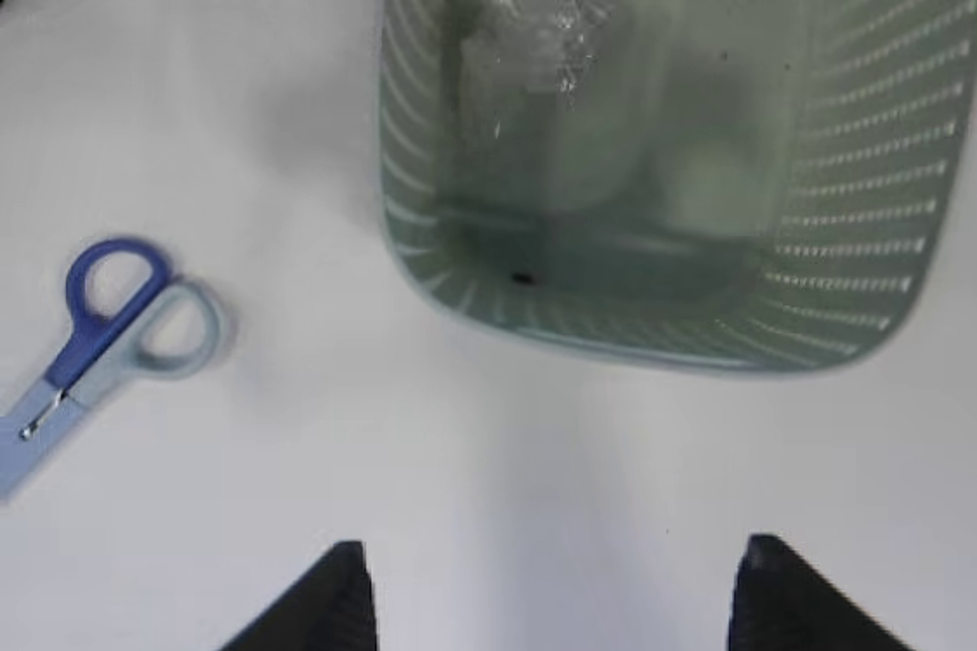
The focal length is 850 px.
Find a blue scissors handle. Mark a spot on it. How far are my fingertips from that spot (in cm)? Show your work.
Where the fingertips would meet: at (550, 563), depth ≈ 12.1 cm
Blue scissors handle: at (94, 330), depth ≈ 28.2 cm
Ahead = object depth − fingertip depth = 28.2 − 12.1 = 16.1 cm
Right of the fingertips ≈ -15.1 cm
Down from the fingertips ≈ -4.3 cm
Straight-line distance = √(ahead² + right² + down²) = √(16.1² + (-15.1)² + (-4.3)²) = 22.5 cm
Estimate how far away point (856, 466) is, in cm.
32.7
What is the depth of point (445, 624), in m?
0.310
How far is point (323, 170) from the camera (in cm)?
29.4
